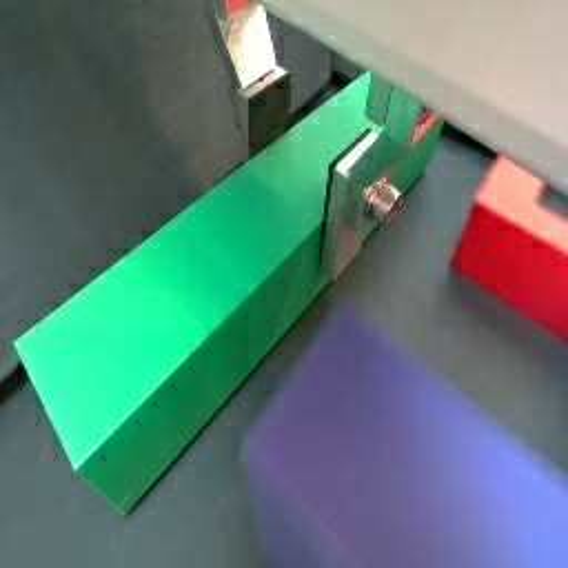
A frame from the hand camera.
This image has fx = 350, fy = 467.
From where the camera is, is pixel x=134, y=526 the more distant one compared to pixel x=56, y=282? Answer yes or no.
no
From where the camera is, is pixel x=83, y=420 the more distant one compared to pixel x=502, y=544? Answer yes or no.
yes
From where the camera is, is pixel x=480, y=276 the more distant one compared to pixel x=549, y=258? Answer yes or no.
yes
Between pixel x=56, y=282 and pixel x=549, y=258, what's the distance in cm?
19.7
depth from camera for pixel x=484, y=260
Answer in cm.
15.3
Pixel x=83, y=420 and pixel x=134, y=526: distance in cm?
3.3
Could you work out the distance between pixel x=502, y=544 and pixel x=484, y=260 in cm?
12.5
